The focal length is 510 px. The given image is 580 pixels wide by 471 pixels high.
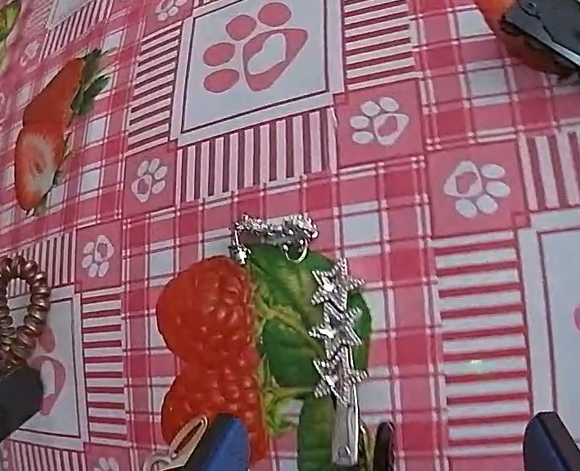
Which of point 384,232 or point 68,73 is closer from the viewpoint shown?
point 384,232

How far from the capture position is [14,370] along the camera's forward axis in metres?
0.155

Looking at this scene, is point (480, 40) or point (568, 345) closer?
point (568, 345)

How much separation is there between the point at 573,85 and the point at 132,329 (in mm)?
184

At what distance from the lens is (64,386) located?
0.209 meters

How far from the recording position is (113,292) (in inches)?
8.01

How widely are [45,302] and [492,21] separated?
0.723 ft

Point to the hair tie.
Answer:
[20, 309]

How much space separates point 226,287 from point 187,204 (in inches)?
1.53

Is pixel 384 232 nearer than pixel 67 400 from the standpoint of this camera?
Yes

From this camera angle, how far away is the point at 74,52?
10.32 inches

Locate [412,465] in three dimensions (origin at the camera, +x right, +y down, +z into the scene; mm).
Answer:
(35, 68, 136)

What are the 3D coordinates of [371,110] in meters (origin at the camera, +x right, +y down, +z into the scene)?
(0.027, -0.043, 0.167)

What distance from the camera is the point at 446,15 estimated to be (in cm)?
16.2

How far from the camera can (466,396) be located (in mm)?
133

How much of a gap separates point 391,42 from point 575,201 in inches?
3.37

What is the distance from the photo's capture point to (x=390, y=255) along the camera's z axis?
15.3 cm

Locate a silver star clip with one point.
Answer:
(336, 374)

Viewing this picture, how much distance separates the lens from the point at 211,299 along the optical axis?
0.589ft
